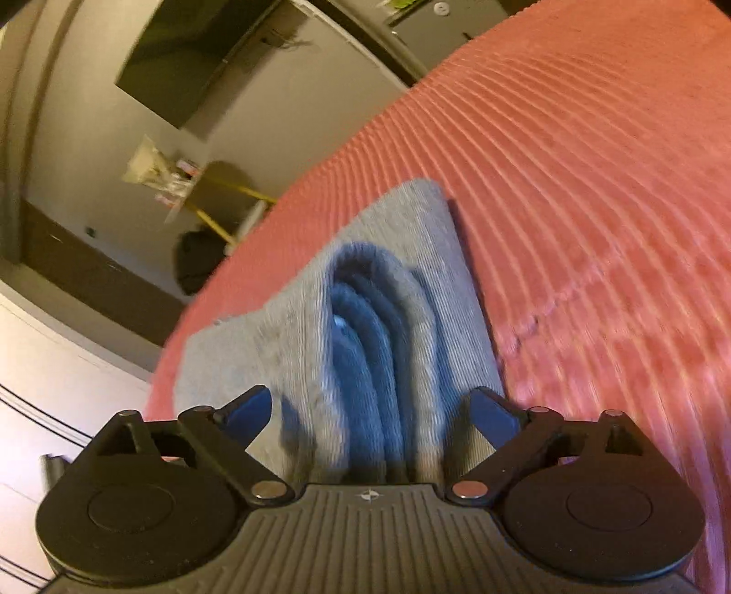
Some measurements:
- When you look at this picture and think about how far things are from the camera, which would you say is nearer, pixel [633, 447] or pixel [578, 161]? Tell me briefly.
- Pixel [633, 447] is closest.
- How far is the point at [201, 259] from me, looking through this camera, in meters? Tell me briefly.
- Looks like 1.87 m.
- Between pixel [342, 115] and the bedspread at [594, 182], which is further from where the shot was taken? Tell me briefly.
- I think pixel [342, 115].
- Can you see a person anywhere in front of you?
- No, there is no person in view.
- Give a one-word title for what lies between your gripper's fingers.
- Cloth
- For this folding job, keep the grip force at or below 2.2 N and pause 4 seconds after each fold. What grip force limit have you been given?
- 2.2 N at most
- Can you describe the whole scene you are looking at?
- A folded grey cloth lies on a reddish, ridged fabric surface, with my two dark gripper fingers on either side of its near end. The view is tilted, and behind the fabric is a room with a pale wall, a dark screen-like panel and some blurry items.
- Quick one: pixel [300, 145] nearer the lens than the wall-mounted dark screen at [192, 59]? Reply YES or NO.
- NO
